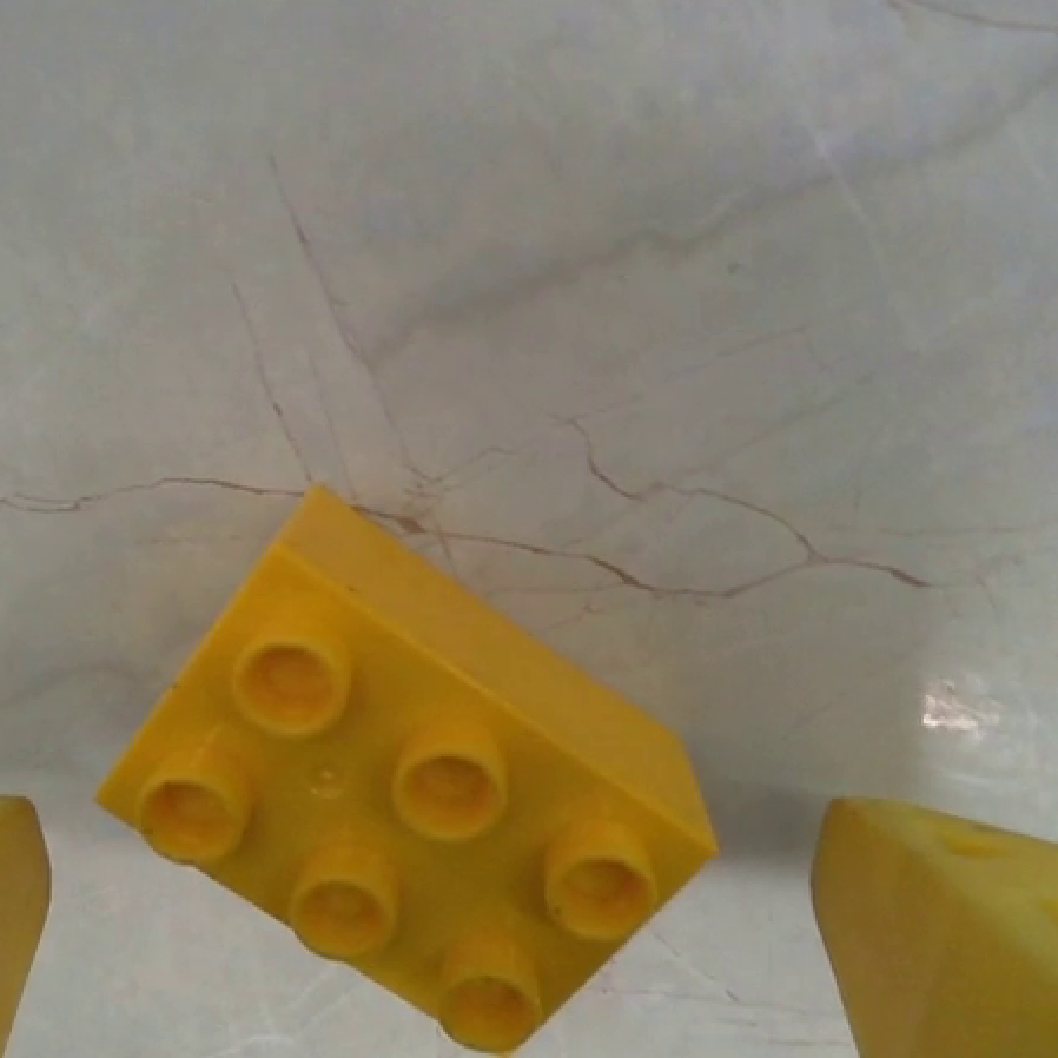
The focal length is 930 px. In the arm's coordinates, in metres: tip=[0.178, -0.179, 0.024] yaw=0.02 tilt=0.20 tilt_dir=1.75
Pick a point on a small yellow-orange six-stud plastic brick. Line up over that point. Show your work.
Small yellow-orange six-stud plastic brick: pixel (460, 816)
Spot straight below the gripper: (430, 850)
Gap right in the image ≈ 0.003 m
Gap up in the image ≈ 0.012 m
Image right, in the arm's axes = (cos(yaw), sin(yaw)) = (cos(0.02), sin(0.02)) = (1.000, 0.020)
Image up, in the arm's axes = (-sin(yaw), cos(yaw)) = (-0.020, 1.000)
Move = gap right × image right + gap up × image up = 0.003 × (1.000, 0.020) + 0.012 × (-0.020, 1.000) = (0.003, 0.012) m
New position = tip + move = (0.178, -0.179) + (0.003, 0.012) = (0.181, -0.167) m
Length of the move = √(0.003² + 0.012²) = 0.012 m
Lined up before the move (within 0.02 m)? 0.012 < 0.02, so yes
